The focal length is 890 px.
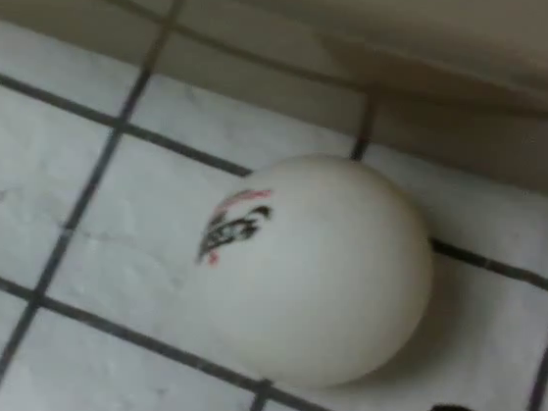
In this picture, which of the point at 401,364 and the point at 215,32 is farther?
the point at 401,364

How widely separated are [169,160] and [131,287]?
0.092 feet

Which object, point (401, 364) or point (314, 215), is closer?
point (314, 215)

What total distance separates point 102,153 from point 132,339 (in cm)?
4.0

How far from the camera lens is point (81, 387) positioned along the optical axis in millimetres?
162

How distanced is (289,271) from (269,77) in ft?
0.135

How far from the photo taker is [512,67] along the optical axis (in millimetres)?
94

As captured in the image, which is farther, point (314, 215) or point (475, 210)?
point (475, 210)

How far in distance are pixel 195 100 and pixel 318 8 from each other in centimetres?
9.4

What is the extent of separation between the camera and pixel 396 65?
0.136 m

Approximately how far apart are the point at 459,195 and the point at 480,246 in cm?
1.1

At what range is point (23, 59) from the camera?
18.5 cm

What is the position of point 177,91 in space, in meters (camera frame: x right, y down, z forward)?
(-0.020, -0.024, 0.186)

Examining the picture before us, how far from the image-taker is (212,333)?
16.9cm

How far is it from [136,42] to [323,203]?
2.02 inches

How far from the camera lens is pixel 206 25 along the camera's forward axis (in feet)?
0.477

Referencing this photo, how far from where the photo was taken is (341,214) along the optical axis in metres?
0.143

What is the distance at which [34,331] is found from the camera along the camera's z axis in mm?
165

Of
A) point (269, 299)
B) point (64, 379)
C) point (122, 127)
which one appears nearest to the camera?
point (269, 299)

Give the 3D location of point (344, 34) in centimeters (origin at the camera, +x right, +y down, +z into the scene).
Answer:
(0.7, -1.8, 9.7)

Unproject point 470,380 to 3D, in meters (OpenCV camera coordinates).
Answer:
(0.036, 0.033, 0.171)

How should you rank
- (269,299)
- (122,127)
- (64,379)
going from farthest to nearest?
(122,127), (64,379), (269,299)

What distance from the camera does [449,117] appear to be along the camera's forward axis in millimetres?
154
